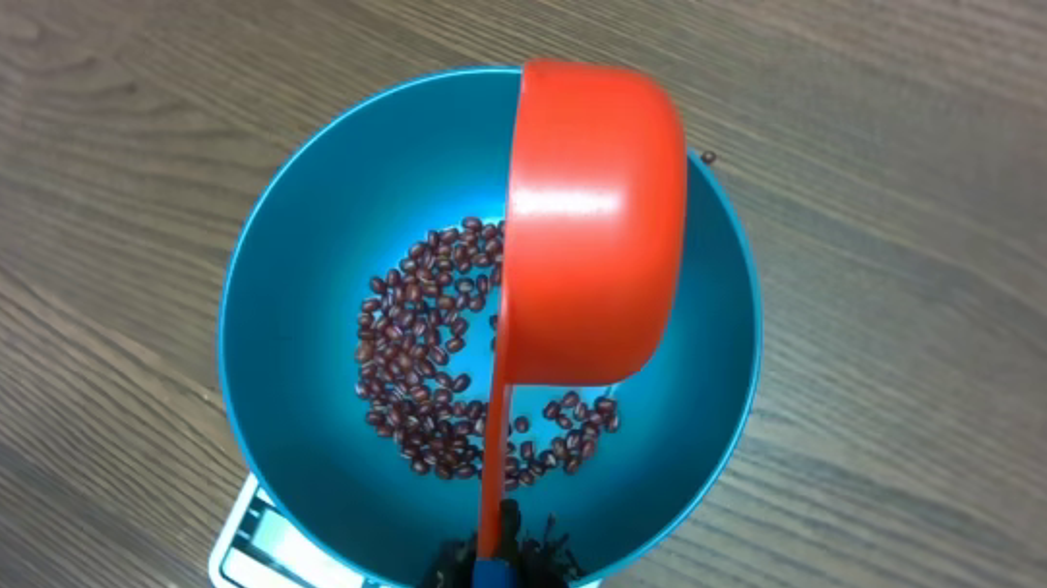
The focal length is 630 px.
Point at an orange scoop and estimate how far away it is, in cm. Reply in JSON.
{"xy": [597, 171], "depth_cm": 9.4}
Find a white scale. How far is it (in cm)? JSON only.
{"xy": [273, 571], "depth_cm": 26.7}
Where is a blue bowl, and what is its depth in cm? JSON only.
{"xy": [397, 171], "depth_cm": 23.6}
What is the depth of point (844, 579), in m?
0.267
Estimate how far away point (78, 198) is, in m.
0.323
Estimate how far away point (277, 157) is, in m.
0.320
